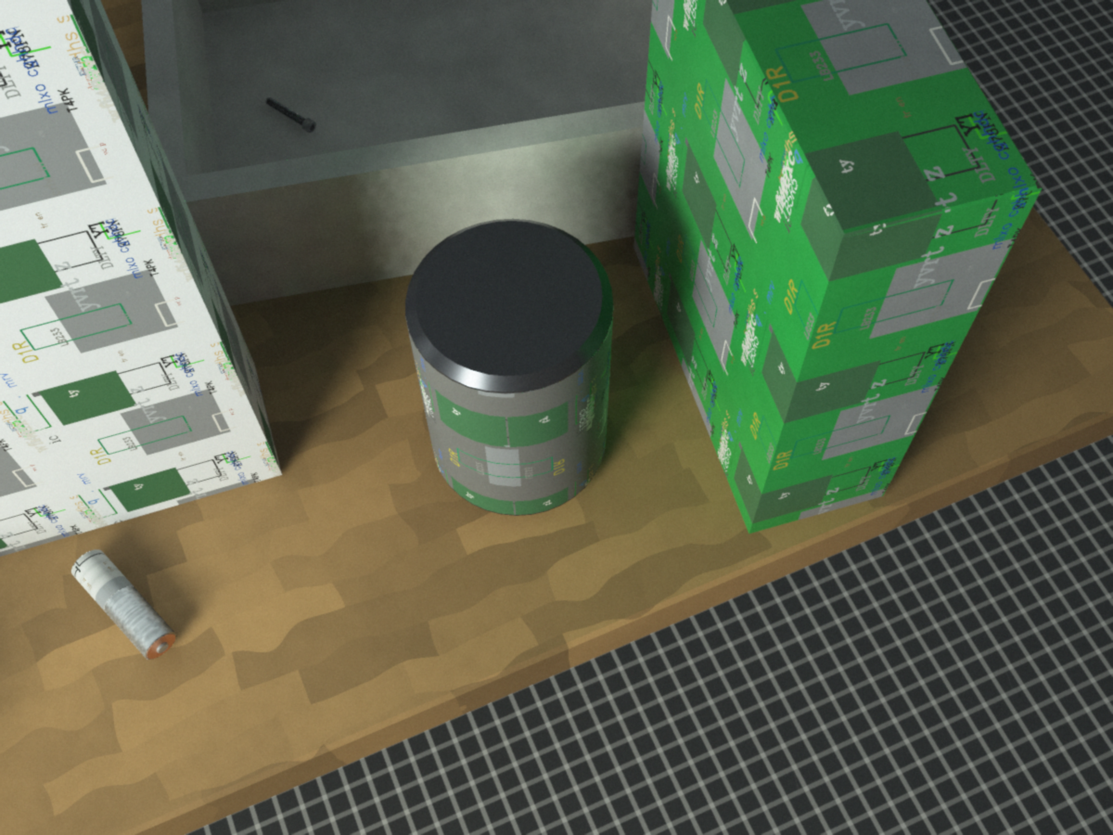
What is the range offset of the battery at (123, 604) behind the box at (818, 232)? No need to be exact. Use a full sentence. The camera's distance to the battery at (123, 604) is greater than its distance to the box at (818, 232) by 13 centimeters.
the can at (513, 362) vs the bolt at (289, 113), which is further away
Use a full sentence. Between the bolt at (289, 113) and the can at (513, 362), the one that lies farther from the camera is the bolt.
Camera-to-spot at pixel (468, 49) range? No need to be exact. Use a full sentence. The camera is separated from the spot at pixel (468, 49) by 64 centimeters.
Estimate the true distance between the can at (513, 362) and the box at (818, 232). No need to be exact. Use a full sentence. The vector from the can at (513, 362) to the box at (818, 232) has a length of 12 centimeters.
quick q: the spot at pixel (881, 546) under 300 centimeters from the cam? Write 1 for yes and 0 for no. 1
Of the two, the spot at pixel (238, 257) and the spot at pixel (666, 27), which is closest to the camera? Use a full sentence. Comparing the spot at pixel (238, 257) with the spot at pixel (666, 27), the nearer to the camera is the spot at pixel (666, 27).
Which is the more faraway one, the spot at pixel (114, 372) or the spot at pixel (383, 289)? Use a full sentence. Of the spot at pixel (114, 372) and the spot at pixel (383, 289), the more distant from the viewpoint is the spot at pixel (383, 289).
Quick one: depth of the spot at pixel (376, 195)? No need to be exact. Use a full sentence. From the look of it, the spot at pixel (376, 195) is 53 centimeters from the camera.
